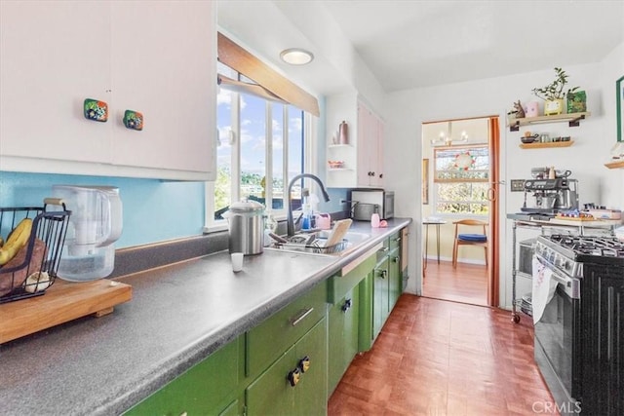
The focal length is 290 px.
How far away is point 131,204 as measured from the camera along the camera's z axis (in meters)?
1.16

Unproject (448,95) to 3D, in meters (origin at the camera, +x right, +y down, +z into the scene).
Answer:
(1.58, -1.29, 3.39)

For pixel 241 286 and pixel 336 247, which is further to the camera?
pixel 336 247

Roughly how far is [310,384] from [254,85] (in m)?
1.58

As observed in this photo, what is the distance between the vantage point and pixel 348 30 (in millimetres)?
2295

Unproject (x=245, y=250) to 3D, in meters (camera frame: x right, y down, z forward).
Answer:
(-0.34, 0.22, 1.50)

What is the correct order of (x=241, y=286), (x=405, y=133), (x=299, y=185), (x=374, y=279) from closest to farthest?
(x=241, y=286), (x=374, y=279), (x=299, y=185), (x=405, y=133)

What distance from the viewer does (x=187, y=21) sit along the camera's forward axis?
1.02m

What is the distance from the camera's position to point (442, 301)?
3.38 m

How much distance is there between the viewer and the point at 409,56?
275 cm

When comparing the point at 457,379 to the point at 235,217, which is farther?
the point at 457,379

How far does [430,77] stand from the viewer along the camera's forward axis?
10.6 feet

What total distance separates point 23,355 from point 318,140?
246cm

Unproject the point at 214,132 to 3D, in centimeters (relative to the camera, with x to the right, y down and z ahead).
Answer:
(-38, -29, 114)

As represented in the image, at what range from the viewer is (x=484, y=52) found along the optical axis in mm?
2643

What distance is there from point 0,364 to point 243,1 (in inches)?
63.3

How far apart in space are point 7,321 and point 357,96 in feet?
8.82

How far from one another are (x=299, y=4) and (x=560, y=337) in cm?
239

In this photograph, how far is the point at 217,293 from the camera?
937 millimetres

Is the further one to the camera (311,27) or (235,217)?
(311,27)

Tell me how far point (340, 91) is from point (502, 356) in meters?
2.53

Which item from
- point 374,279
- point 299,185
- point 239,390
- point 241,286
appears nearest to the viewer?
point 239,390

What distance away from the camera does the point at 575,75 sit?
286 cm
